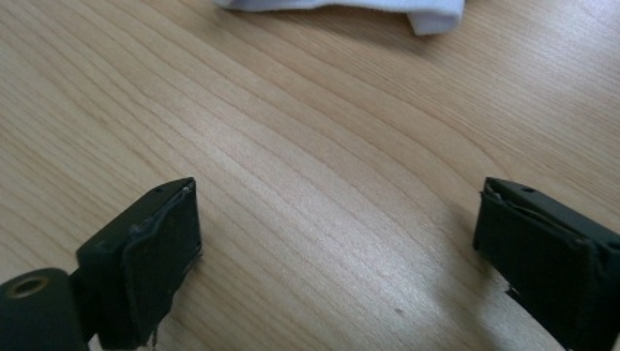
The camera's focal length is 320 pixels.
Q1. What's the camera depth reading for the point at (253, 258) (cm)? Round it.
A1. Looks like 10 centimeters.

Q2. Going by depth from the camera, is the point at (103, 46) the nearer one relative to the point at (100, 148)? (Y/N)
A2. N.

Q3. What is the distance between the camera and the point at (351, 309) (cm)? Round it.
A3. 9 centimeters from the camera.

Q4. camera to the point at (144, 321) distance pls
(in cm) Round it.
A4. It's about 6 centimeters away.

